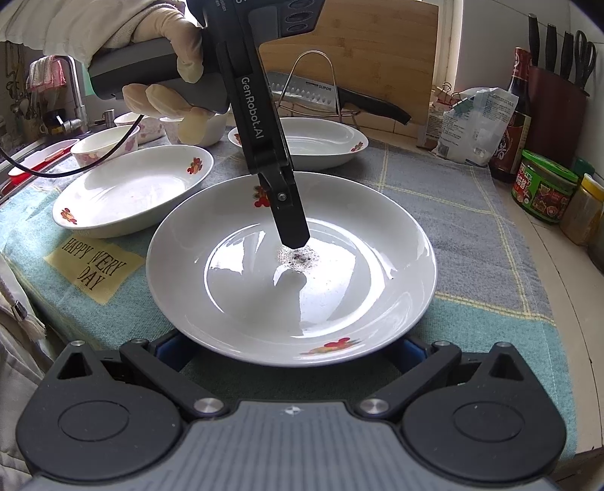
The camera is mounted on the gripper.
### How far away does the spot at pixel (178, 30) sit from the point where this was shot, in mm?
Around 123 millimetres.

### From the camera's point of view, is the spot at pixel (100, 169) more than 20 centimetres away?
Yes

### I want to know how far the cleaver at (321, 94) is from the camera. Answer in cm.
41.3 centimetres or so.

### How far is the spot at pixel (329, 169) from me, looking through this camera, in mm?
It's roughly 324 millimetres from the lens.

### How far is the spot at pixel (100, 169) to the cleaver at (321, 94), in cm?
~35.7 centimetres

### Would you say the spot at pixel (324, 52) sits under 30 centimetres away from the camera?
No

